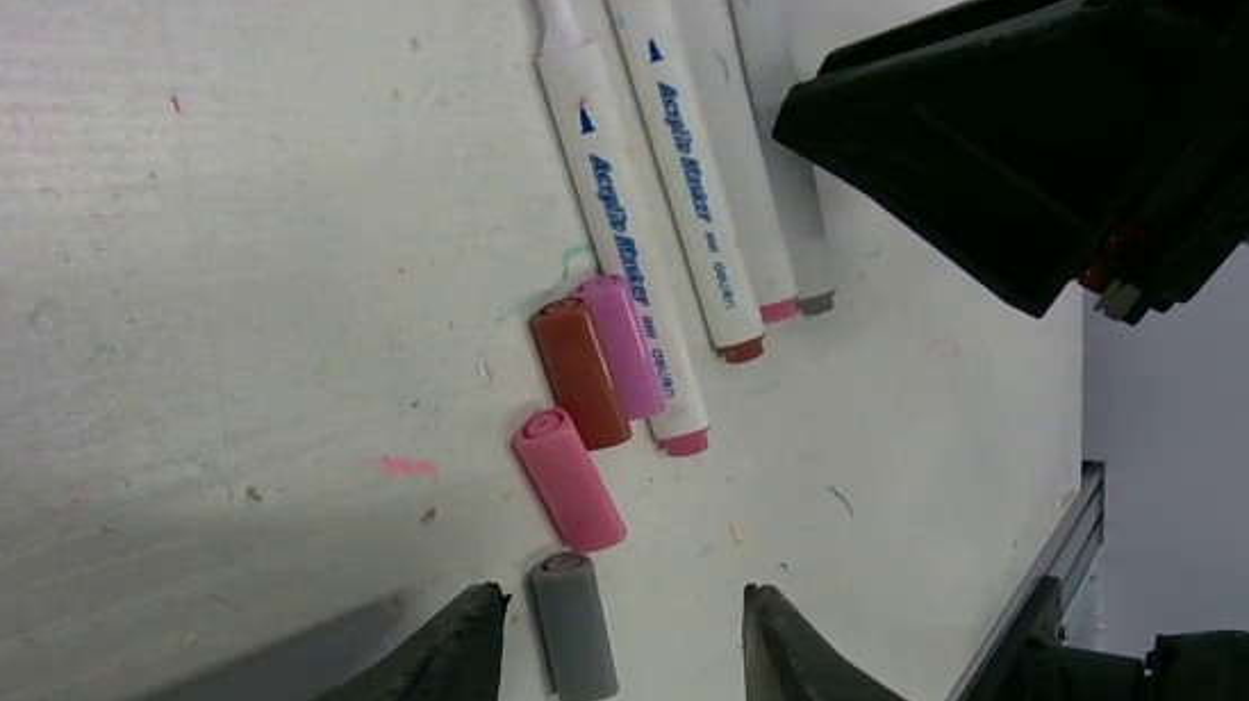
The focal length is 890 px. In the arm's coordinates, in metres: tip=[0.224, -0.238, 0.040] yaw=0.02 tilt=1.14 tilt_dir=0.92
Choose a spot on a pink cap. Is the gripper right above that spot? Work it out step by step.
Pink cap: pixel (551, 454)
Where the gripper would land: (487, 576)
Offset right in the picture ~ 0.010 m
Offset up in the picture ~ 0.023 m
Picture right, in the arm's axes = (cos(yaw), sin(yaw)) = (cos(0.02), sin(0.02)) = (1.000, 0.020)
Picture up, in the arm's axes = (-sin(yaw), cos(yaw)) = (-0.020, 1.000)
Move = offset right * picture right + offset up * picture up = 0.010 * (1.000, 0.020) + 0.023 * (-0.020, 1.000) = (0.010, 0.023) m
Target = tip + move = (0.224, -0.238) + (0.010, 0.023) = (0.234, -0.215) m
Length of the move = sqrt(0.010**2 + 0.023**2) = 0.025 m
Lined up (within 0.02 m)? 0.025 >= 0.02, so no
